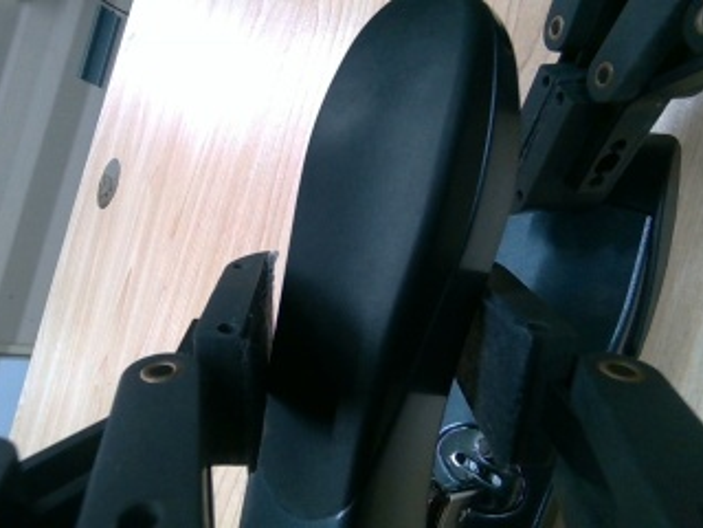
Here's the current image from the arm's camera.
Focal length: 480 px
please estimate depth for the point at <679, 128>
14.4 cm
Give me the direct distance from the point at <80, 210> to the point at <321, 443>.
49.4 cm
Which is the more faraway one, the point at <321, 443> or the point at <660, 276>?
The point at <660, 276>
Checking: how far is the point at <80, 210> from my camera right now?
47.1 cm
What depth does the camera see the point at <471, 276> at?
7.0 cm
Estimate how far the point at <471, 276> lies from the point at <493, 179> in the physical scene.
1.4 cm
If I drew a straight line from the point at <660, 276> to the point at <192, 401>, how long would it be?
12.8 cm
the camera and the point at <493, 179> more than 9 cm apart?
Nope
